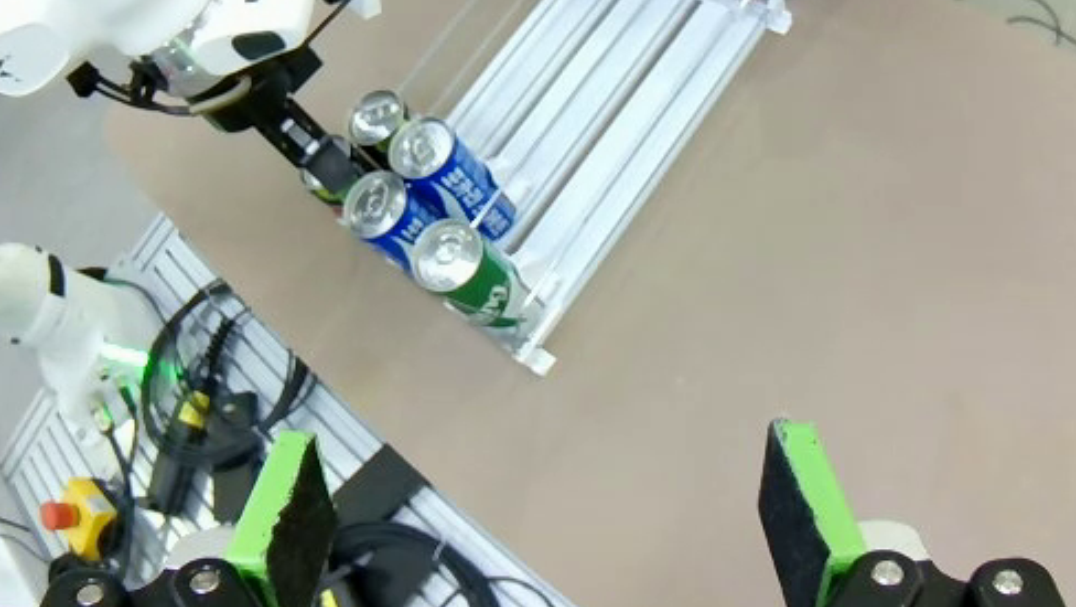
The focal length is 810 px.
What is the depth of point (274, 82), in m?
0.51
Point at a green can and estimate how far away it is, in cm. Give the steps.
Location: (457, 261)
Endpoints: (453, 307), (501, 252)
Apparent span = sqrt((501 - 453)**2 + (307 - 252)**2) = 73 px
Actual span ~ 5.1 cm
Depth = focal length * actual span / apparent span = 810 * 5.1 / 73 = 56.6 cm
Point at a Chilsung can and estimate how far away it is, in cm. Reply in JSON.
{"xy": [433, 160], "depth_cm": 57.1}
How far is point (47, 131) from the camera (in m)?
2.51
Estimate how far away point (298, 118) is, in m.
0.54
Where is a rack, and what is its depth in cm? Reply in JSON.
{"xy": [578, 104], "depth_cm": 71.7}
